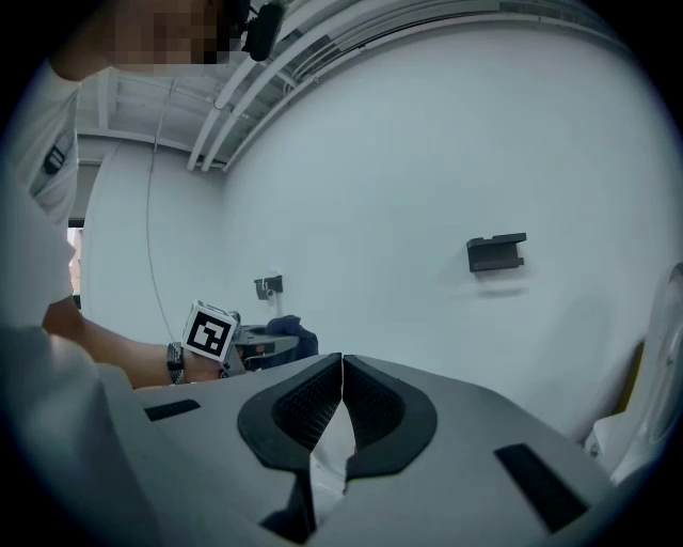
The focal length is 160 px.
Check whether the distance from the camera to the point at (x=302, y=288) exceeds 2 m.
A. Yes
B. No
B.
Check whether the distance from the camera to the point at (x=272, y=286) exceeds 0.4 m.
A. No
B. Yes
B.
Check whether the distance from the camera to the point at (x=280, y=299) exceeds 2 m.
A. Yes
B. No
B.
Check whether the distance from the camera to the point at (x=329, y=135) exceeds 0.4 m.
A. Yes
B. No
A.
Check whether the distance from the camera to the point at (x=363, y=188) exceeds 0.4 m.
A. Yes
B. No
A.
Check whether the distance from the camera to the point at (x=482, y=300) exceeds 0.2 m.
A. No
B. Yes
B.
